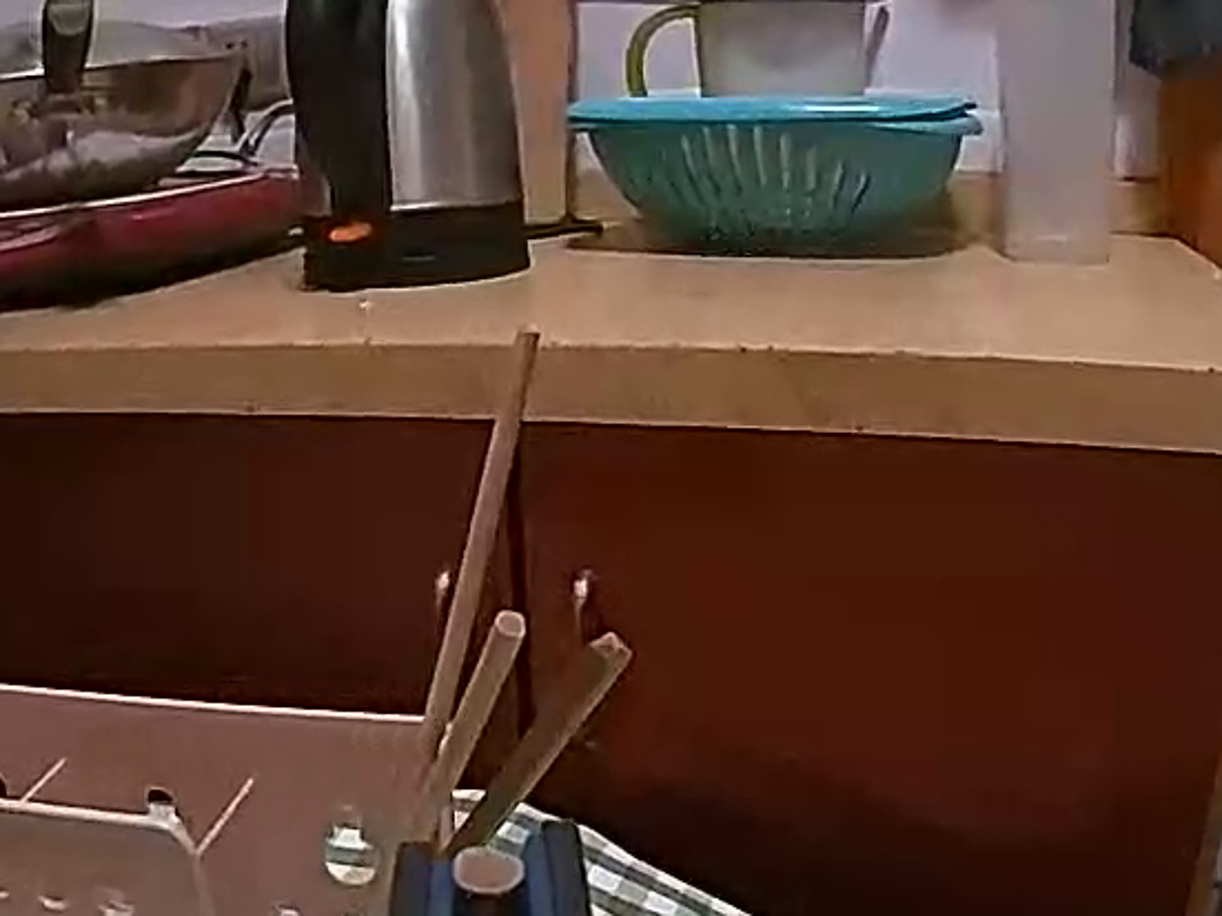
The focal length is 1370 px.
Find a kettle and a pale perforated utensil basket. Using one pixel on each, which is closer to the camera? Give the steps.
Kettle: pixel (389, 16), depth ≈ 77.1 cm
Pale perforated utensil basket: pixel (118, 877), depth ≈ 32.0 cm
Comparison: 32.0 < 77.1
Closer: pale perforated utensil basket
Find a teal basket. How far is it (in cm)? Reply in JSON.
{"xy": [721, 176], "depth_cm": 86.8}
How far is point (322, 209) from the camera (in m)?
0.82
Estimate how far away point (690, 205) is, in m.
0.90
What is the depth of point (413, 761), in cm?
35.5
